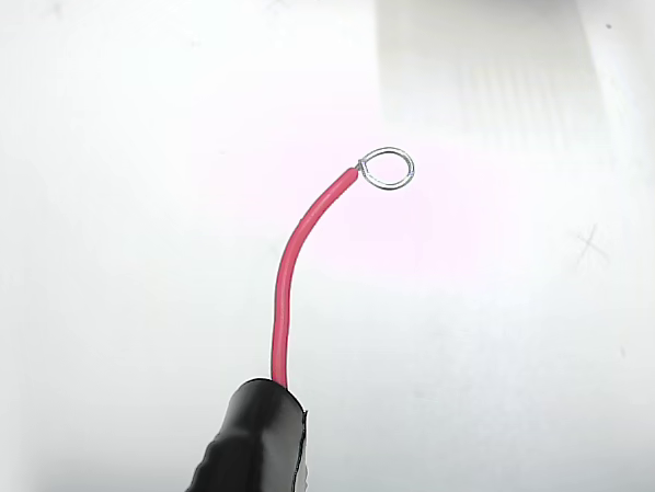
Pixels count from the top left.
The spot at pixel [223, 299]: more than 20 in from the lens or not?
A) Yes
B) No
B)

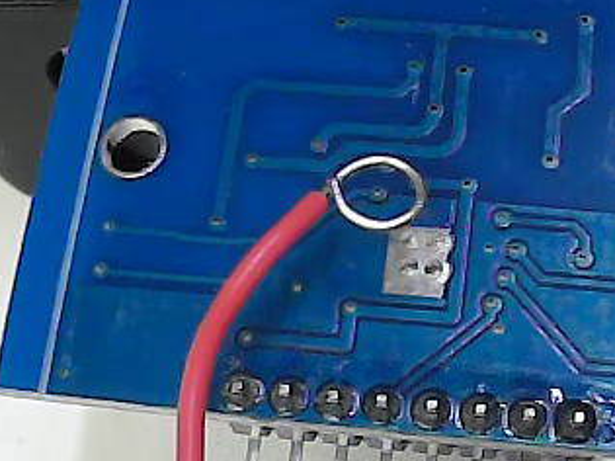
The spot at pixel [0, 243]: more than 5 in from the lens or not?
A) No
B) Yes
B)

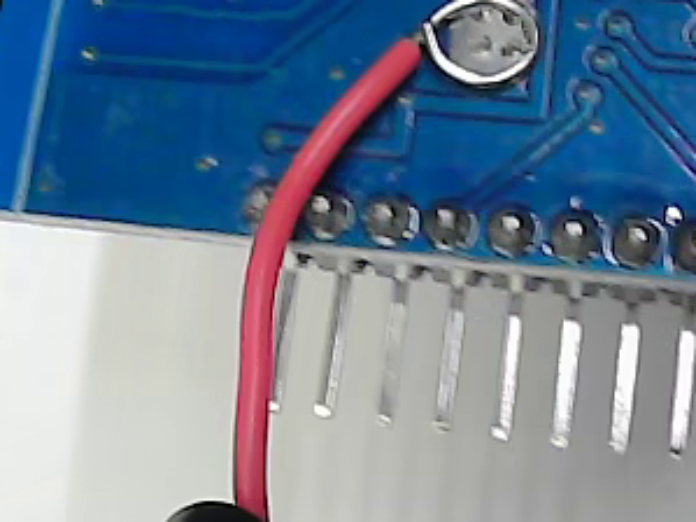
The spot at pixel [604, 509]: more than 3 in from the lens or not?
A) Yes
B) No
A)

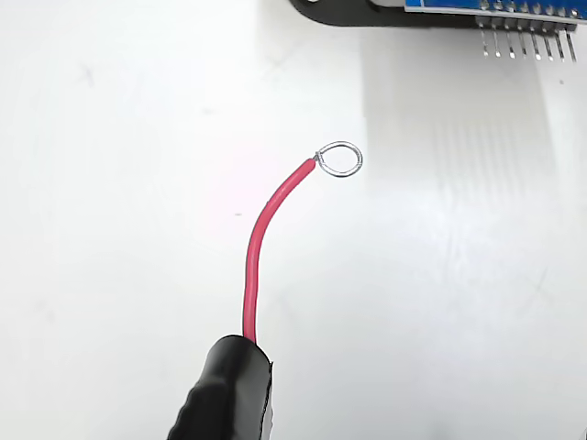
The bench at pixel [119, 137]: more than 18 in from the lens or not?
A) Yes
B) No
B)

